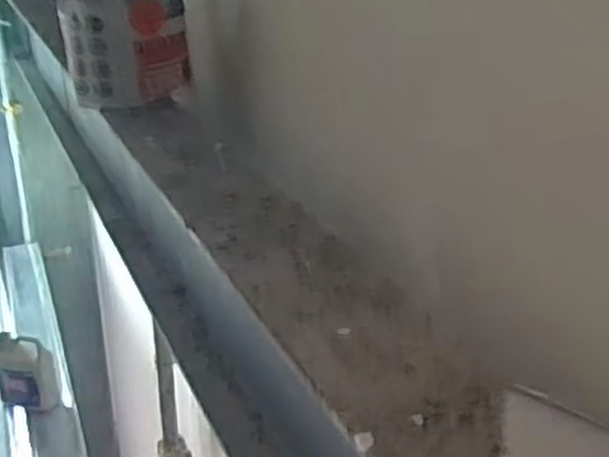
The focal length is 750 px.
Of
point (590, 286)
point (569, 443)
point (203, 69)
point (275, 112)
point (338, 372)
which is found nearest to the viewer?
point (569, 443)

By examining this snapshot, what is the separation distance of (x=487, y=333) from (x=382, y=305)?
221mm

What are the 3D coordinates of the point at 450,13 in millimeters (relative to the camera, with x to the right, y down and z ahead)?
(179, -262, 923)

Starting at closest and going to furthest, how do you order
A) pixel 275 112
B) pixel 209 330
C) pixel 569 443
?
1. pixel 569 443
2. pixel 209 330
3. pixel 275 112

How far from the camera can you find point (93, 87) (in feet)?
4.605

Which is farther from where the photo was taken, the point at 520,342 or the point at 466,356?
the point at 520,342

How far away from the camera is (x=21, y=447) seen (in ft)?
7.421

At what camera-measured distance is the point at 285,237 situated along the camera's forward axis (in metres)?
0.856

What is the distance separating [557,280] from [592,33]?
0.297 meters

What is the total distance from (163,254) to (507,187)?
0.684 m

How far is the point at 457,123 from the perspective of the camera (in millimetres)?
924

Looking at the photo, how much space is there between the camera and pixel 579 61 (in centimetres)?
89.0

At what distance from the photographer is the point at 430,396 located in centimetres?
56.3

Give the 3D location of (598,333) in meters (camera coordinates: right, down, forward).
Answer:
(0.345, 0.123, 0.853)

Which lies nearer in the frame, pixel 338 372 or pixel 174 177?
pixel 338 372

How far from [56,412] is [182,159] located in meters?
1.530

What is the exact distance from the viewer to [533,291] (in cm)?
87.9

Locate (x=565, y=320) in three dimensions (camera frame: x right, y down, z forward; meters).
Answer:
(0.309, 0.109, 0.866)

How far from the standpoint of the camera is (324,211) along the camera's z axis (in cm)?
123.9

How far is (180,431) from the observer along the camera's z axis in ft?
7.250

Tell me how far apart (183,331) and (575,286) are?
587 millimetres

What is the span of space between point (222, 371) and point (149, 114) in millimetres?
569

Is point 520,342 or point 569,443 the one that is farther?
point 520,342
